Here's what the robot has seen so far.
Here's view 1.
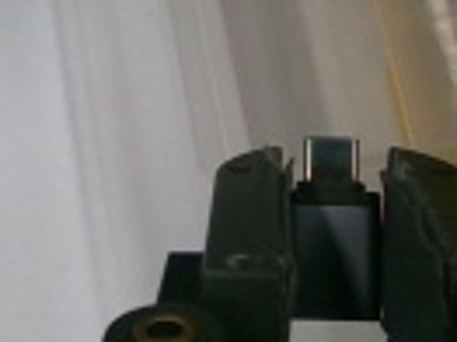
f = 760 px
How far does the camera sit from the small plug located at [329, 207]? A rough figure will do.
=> 4 inches
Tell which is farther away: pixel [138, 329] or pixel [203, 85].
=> Pixel [203, 85]
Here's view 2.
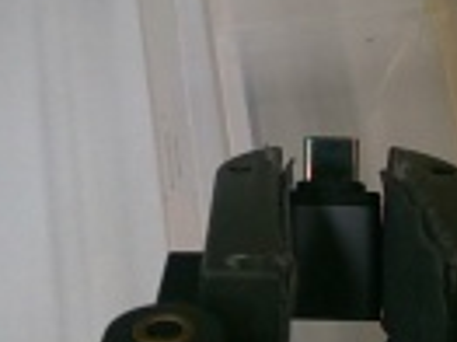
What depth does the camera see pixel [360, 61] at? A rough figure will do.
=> 10 inches
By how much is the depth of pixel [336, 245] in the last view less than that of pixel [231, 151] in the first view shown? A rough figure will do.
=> 3 inches
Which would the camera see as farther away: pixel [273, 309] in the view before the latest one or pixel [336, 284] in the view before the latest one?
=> Pixel [336, 284] in the view before the latest one
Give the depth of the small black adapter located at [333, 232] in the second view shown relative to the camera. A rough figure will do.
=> 4 inches
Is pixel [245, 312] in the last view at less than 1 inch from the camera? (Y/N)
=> N
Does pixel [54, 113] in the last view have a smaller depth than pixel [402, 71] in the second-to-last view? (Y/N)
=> Y
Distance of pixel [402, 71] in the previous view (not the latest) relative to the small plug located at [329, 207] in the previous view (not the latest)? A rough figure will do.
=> 8 inches
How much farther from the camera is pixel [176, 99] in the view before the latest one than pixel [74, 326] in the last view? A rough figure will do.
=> 3 inches
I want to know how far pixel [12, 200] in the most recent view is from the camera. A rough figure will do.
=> 9 inches
